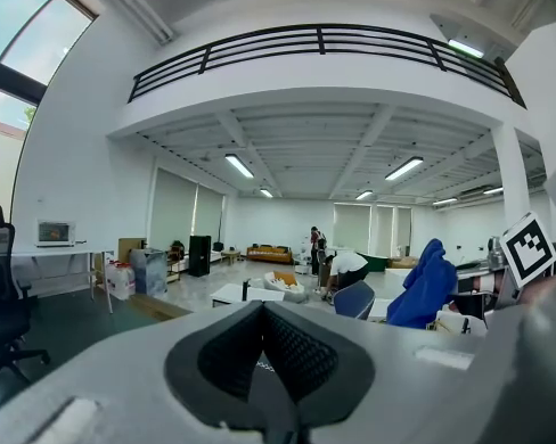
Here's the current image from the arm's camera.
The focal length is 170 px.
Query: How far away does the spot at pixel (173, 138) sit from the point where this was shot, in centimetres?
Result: Approximately 254.4 cm.
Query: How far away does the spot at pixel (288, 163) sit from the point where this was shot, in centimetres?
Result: Approximately 367.0 cm.
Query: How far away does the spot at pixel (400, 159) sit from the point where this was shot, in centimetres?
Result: Approximately 290.0 cm.
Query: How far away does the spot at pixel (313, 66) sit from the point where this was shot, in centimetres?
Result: Approximately 123.3 cm.
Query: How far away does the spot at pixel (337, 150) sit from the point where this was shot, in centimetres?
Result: Approximately 289.6 cm.
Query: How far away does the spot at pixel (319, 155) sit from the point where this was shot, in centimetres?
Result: Approximately 315.1 cm.
